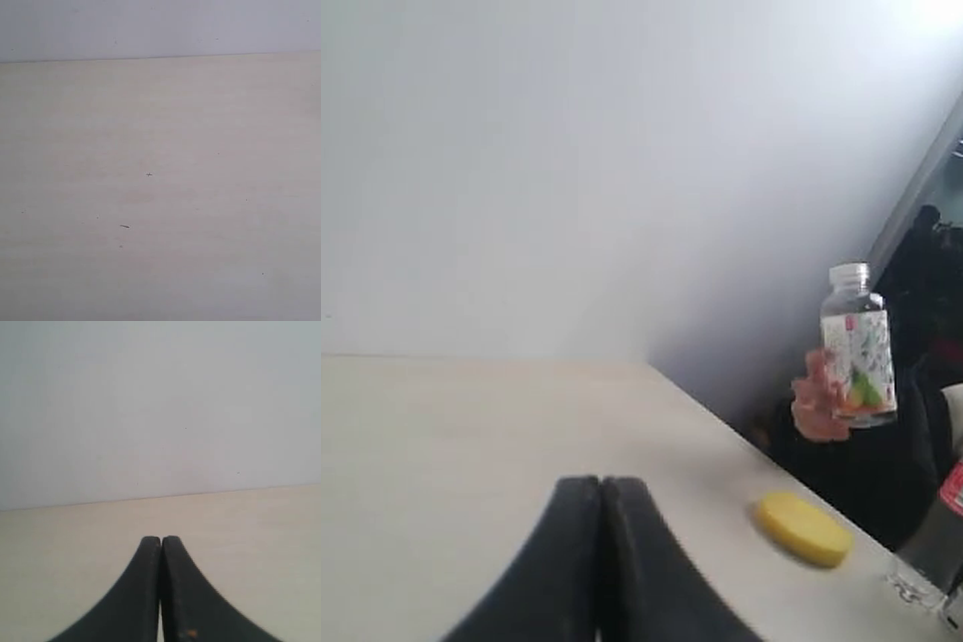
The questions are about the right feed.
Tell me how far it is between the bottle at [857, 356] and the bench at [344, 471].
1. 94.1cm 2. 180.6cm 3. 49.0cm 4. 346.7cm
3. 49.0cm

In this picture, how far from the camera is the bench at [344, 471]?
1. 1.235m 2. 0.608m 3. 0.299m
2. 0.608m

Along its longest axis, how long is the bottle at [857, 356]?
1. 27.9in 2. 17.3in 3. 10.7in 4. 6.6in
4. 6.6in

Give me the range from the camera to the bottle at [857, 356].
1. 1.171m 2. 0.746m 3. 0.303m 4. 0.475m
2. 0.746m

